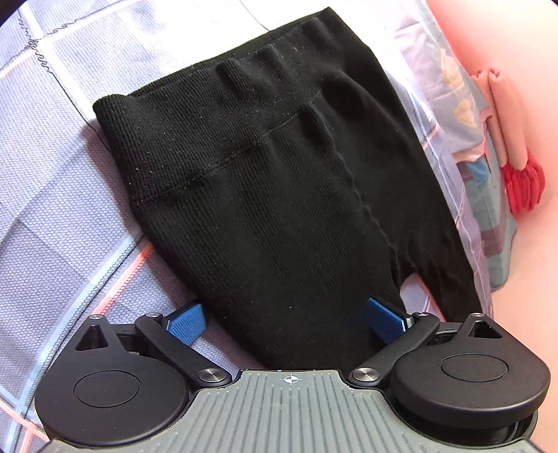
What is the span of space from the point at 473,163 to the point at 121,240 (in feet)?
3.208

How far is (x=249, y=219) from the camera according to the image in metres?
0.161

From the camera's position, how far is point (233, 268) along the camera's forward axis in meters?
0.148

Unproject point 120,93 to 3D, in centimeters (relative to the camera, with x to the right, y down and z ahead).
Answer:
(-10.3, -8.7, 11.7)

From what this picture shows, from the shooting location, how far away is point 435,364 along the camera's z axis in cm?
5.6

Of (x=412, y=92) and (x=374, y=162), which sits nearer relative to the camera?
(x=374, y=162)

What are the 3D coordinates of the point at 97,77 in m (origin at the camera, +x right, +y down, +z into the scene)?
(-0.118, -0.099, 0.105)

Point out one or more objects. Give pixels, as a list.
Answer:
- red tassel (523,188)

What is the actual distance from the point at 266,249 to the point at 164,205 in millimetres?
70

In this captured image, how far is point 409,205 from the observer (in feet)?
0.934

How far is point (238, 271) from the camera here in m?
0.150

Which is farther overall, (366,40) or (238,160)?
(366,40)

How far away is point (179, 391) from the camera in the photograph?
5.3cm

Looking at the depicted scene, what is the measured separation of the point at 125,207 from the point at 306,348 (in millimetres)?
152

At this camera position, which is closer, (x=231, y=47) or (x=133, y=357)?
(x=133, y=357)

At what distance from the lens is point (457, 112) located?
2.068 ft

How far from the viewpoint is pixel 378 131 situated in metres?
0.246

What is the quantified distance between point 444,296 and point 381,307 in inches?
12.23
